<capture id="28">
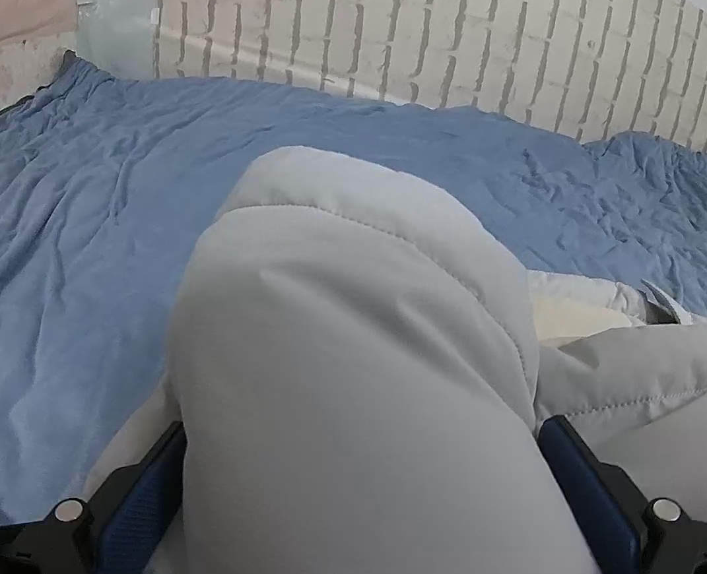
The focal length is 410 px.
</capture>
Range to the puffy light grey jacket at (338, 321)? 9 cm
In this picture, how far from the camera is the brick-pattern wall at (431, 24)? 100 cm
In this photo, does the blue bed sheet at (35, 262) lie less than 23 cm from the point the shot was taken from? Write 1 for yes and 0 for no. 0
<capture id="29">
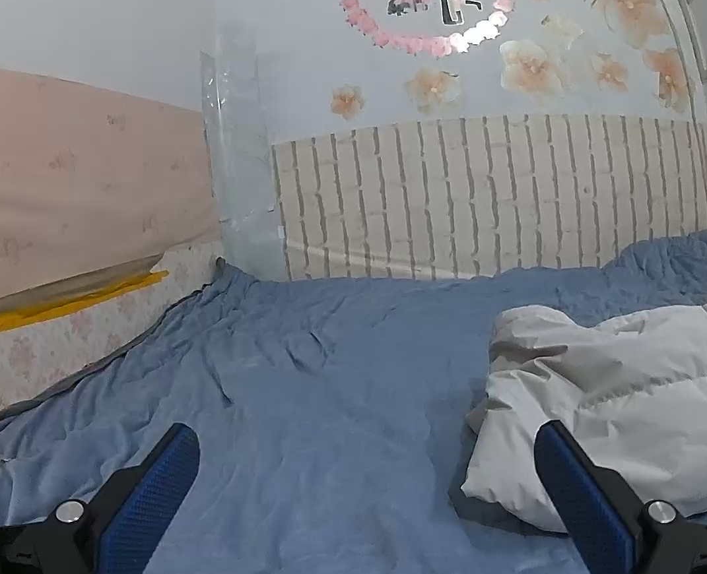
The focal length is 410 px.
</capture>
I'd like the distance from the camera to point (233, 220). 189 cm
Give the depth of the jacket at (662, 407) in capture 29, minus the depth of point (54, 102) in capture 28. -55 cm
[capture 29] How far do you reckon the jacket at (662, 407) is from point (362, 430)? 41 cm
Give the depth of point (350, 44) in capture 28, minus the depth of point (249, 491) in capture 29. 61 cm
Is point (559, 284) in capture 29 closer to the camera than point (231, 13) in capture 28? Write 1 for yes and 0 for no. 0
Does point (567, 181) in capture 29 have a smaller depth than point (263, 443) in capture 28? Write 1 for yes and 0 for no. 0
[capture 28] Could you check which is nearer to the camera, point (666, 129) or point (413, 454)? Point (413, 454)
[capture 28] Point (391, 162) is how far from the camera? 67 cm
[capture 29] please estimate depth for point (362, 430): 57 cm
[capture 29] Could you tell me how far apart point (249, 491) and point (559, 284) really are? 130 cm
